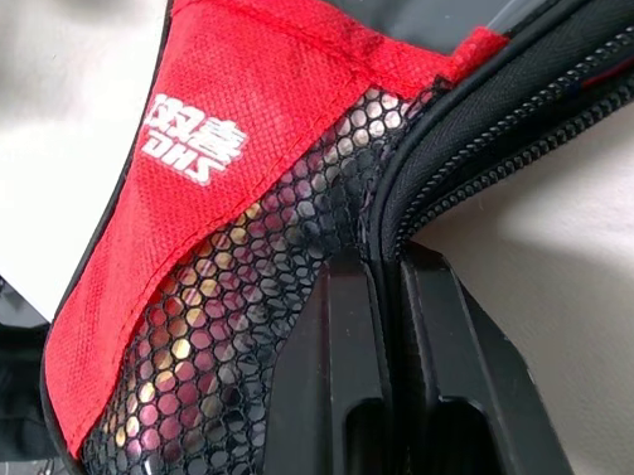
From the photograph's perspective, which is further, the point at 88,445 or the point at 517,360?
the point at 88,445

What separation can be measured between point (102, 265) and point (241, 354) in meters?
0.047

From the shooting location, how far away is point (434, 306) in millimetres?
71

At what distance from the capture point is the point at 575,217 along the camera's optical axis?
0.095 metres

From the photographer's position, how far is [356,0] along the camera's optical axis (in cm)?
11.0

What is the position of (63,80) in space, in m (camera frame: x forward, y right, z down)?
(0.222, -0.114, -0.071)

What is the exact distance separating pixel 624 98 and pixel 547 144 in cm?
1.3

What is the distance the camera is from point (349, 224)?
9.7 cm

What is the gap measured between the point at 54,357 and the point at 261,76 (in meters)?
0.093

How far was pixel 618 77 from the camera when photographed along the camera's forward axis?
0.074 meters

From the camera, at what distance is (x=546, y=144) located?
83 mm

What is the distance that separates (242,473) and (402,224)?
0.174ft

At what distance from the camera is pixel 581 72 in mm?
74

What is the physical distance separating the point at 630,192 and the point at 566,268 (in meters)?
0.018

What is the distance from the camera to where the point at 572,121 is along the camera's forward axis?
0.265 feet

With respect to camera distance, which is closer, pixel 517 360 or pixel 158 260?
pixel 517 360

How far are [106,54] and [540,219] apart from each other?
0.187 meters

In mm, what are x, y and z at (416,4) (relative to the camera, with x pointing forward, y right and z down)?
(103, 21, -50)

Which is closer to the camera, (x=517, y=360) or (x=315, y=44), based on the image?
(x=517, y=360)

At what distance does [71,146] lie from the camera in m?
0.213

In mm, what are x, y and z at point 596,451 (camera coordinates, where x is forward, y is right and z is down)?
(90, 51, 39)
